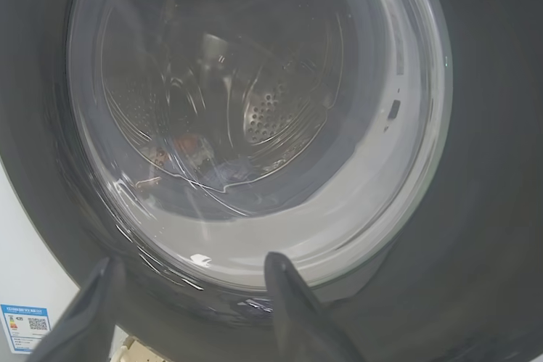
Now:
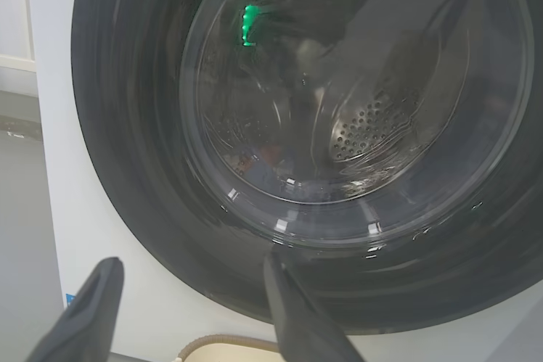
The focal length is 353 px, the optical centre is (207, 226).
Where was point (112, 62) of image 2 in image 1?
[10, 61]
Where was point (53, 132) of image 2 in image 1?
out of view
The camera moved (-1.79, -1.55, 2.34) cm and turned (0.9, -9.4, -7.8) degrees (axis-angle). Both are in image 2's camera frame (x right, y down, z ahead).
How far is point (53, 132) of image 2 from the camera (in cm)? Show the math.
Same point in image 1: out of view, so can't triangulate
Depth ≈ 38.9 cm
